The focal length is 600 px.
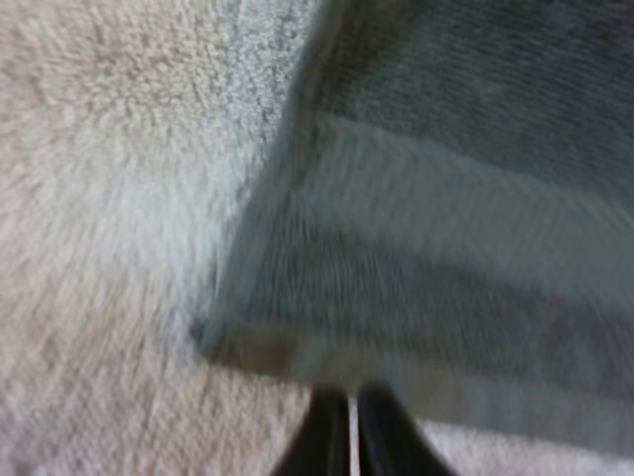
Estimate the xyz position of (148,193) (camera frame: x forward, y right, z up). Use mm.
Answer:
(140, -42, 13)

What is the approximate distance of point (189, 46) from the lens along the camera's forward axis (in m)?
0.140

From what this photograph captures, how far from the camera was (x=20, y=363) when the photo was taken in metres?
0.134

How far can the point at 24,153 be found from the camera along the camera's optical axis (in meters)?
0.131

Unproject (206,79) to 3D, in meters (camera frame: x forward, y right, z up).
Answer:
(0.142, -0.029, 0.039)

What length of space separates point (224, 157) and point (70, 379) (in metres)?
0.062

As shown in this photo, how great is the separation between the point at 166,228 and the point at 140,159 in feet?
0.055

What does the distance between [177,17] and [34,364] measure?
0.084 m

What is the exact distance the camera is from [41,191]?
0.132 m

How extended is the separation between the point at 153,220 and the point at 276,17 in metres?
0.056

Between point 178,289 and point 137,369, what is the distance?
2.1 centimetres

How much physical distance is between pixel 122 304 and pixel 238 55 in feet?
0.211

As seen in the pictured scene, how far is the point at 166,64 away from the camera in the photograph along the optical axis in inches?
5.47

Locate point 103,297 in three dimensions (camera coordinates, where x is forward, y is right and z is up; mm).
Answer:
(138, -52, -11)

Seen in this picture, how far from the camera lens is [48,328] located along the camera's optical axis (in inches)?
5.32

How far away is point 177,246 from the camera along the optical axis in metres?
0.143

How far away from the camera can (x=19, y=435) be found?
0.443 feet

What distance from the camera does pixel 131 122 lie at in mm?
137
